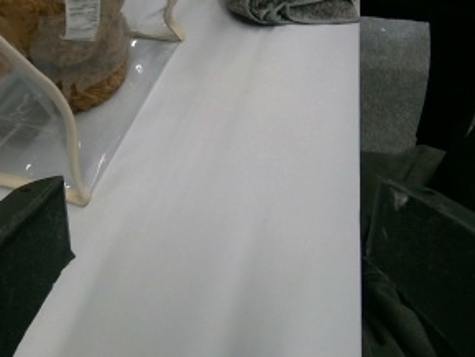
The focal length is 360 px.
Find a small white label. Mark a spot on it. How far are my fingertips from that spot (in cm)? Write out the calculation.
Where the fingertips would meet: pixel (217, 193), depth ≈ 11.4 cm
Small white label: pixel (83, 2), depth ≈ 25.7 cm
Forward = object depth - fingertip depth = 25.7 - 11.4 = 14.3 cm
Right of the fingertips ≈ -8.5 cm
Down from the fingertips ≈ -12.8 cm
Straight-line distance = √(forward² + right² + down²) = √(14.3² + (-8.5)² + (-12.8)²) = 21.0 cm
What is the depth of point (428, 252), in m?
0.076
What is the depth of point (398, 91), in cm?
129.5
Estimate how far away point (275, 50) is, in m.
0.401
